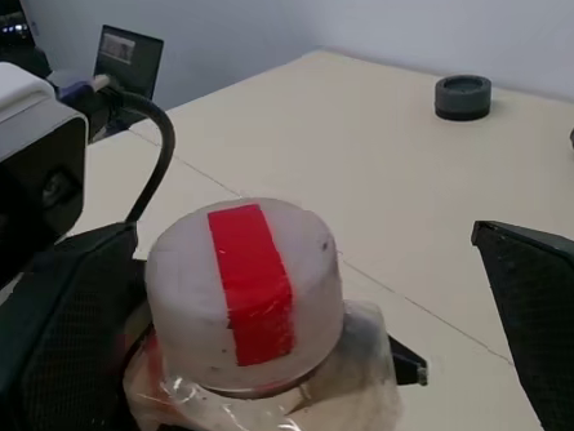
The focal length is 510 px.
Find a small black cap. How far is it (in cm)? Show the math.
Position in the image: (462, 96)
Edge pixels: (435, 98), (490, 98)
Apparent size = 490 − 435 = 55 px
True size ≈ 6.3 cm
Depth = focal length × true size ÷ apparent size = 510 × 6.3 ÷ 55 = 58.4 cm
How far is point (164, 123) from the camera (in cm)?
18.4
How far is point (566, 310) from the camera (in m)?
0.074
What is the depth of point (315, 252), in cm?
9.0
